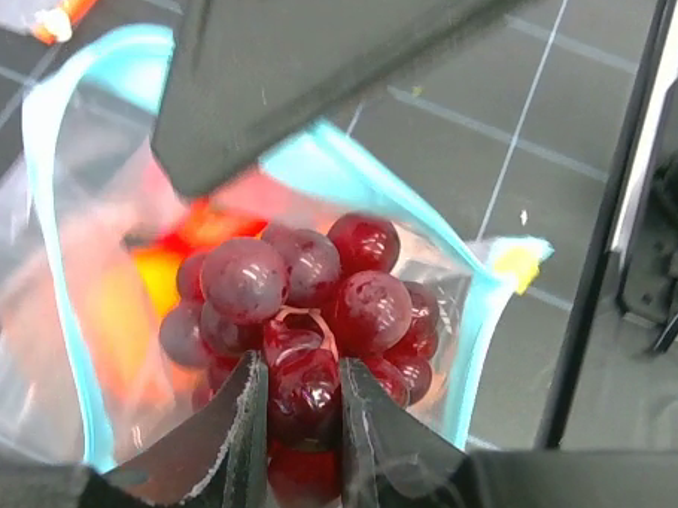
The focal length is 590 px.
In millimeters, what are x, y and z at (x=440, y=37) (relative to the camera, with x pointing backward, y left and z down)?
(-99, -16, -35)

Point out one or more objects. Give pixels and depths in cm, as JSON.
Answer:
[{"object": "zip-top bag", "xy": [40, 309], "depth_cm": 33.9}, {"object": "grapes", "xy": [294, 298], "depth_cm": 13.8}]

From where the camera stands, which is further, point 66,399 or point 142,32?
point 142,32

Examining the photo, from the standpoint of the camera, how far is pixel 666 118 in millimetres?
426

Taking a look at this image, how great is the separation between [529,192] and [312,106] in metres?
0.334

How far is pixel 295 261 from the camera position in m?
0.137

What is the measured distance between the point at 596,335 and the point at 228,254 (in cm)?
30.4

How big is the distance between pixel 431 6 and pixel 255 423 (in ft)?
0.264

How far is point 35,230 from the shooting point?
35.8cm

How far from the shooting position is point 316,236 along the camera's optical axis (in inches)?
5.66

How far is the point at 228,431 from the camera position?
91 millimetres

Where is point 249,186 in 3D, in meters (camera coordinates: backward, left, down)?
(-0.155, 0.024, -0.018)

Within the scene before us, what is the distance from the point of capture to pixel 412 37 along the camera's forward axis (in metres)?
0.098

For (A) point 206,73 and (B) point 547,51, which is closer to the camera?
(A) point 206,73

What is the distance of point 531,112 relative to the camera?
433mm

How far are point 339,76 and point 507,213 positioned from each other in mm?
318

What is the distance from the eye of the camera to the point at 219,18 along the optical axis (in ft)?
0.323

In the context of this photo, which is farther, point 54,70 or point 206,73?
point 54,70
